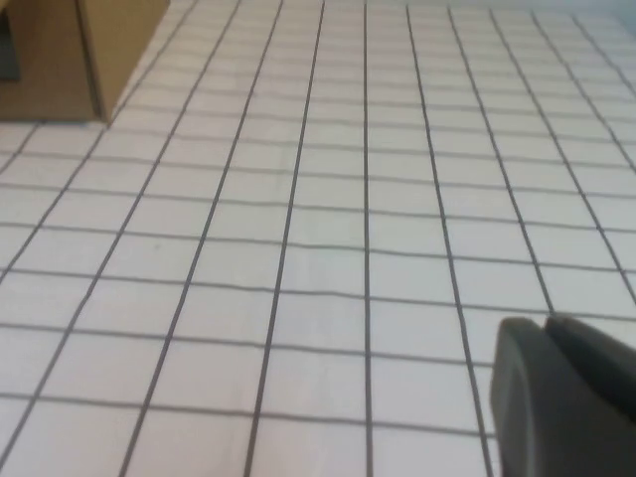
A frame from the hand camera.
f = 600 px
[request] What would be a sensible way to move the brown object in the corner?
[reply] Grip it gently by its sides and lift it slowly, since part of it is out of view.
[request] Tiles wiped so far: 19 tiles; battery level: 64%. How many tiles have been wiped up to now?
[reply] So far, 19 tiles have been wiped.
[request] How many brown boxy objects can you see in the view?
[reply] Just one.
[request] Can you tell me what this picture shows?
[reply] It shows a white surface with a grid of dark lines, part of a brown boxy object at the top left, and a blurry dark gripper part at the bottom right.
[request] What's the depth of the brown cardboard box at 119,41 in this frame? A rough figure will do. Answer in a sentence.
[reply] The camera is separated from the brown cardboard box at 119,41 by 46 cm.
